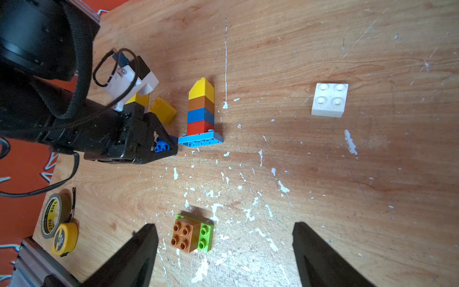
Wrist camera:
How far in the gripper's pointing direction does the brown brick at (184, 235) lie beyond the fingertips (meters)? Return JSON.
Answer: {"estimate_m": 0.075}
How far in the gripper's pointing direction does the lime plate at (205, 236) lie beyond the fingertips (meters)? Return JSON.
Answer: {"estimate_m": 0.082}
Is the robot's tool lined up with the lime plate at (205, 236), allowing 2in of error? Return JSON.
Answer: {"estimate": false}
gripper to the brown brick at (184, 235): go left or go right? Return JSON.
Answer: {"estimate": "left"}
